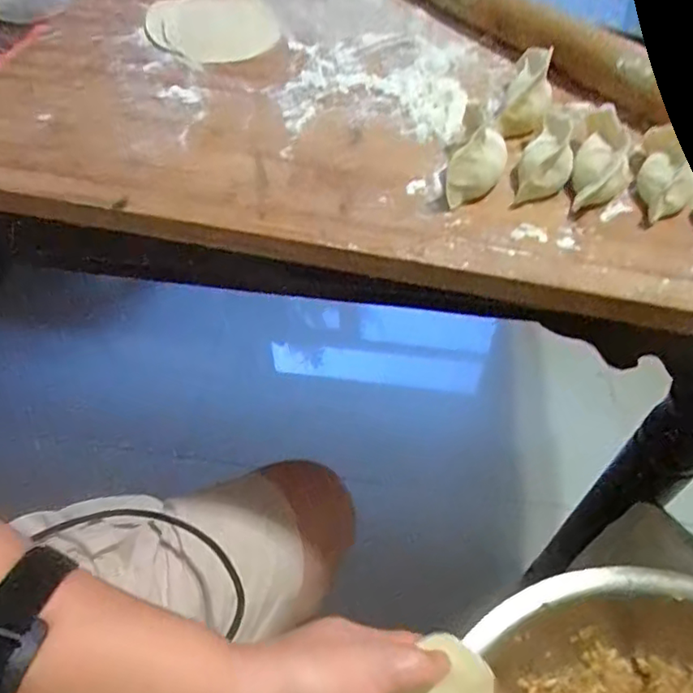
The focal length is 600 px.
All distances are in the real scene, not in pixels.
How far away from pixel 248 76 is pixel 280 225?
156 millimetres

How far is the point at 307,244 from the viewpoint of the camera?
0.31 metres

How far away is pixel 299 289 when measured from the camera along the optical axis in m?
0.45

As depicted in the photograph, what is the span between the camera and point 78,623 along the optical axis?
0.25 metres

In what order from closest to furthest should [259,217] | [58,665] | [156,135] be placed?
[58,665] < [259,217] < [156,135]

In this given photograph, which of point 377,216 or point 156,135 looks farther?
point 156,135

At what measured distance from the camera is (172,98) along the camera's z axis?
0.39m

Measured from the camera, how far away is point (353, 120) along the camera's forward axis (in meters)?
0.38

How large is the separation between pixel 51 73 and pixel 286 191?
0.21 meters

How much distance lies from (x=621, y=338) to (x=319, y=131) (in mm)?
267

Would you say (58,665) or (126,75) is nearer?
(58,665)

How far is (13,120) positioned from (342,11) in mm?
257

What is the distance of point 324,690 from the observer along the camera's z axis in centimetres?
26.3

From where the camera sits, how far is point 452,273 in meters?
0.30

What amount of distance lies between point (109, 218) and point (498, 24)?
299mm

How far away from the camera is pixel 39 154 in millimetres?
358

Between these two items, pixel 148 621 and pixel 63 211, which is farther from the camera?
pixel 63 211

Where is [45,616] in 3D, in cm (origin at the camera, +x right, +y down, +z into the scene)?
(-12.6, 11.2, 24.9)

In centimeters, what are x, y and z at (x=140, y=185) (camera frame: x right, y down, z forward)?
(-11.7, -9.2, 33.9)

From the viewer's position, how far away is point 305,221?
0.32m

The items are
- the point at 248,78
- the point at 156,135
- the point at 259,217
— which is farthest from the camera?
the point at 248,78

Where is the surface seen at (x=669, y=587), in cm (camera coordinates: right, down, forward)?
(22.4, 16.7, 41.5)
